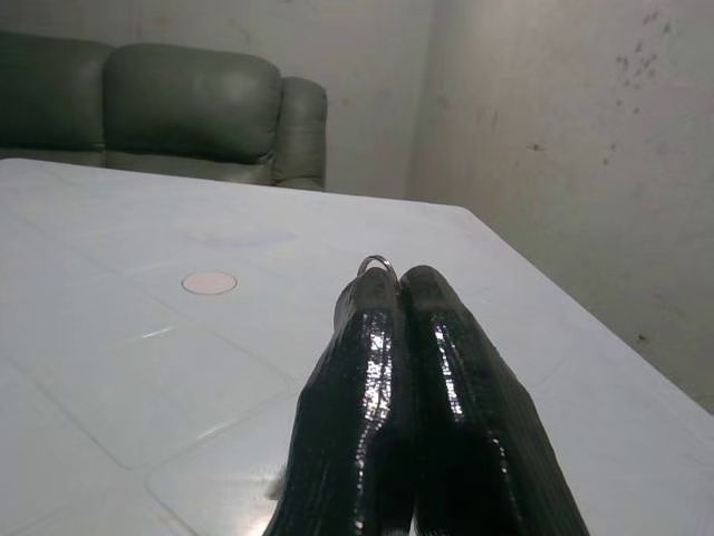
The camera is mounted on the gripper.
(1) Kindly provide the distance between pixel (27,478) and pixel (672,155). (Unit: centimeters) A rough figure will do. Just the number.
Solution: 70
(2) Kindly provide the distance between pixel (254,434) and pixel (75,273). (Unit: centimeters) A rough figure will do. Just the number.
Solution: 26
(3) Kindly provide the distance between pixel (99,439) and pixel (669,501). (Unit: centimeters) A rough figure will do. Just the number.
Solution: 31
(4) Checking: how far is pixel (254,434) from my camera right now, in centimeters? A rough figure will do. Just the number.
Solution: 26
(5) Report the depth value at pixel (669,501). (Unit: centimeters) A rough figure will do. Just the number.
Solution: 25
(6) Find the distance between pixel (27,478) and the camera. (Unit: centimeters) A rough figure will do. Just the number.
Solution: 21
